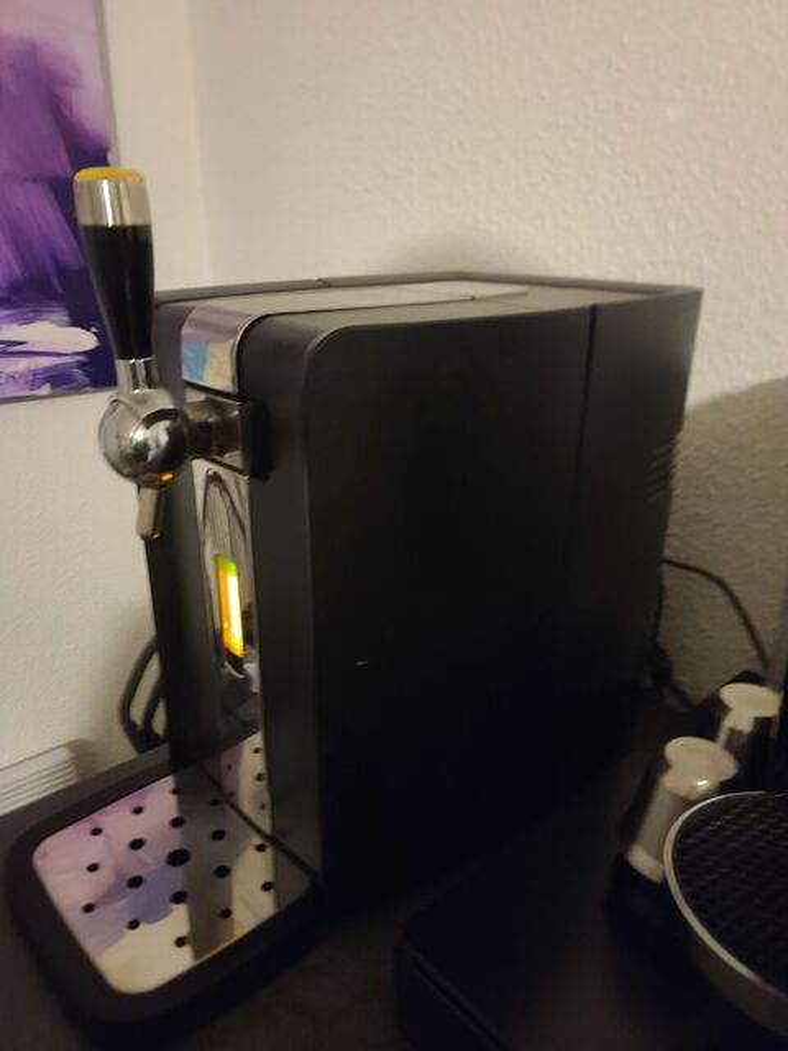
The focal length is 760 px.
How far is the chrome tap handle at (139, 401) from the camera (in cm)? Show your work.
Edges: (108, 166), (154, 535)
Real span ~ 19.7 cm
Span in the image = sqrt((154 - 108)**2 + (535 - 166)**2) = 372 px
Distance = focal length * real span / span in the image = 760 * 19.7 / 372 = 40.2 cm
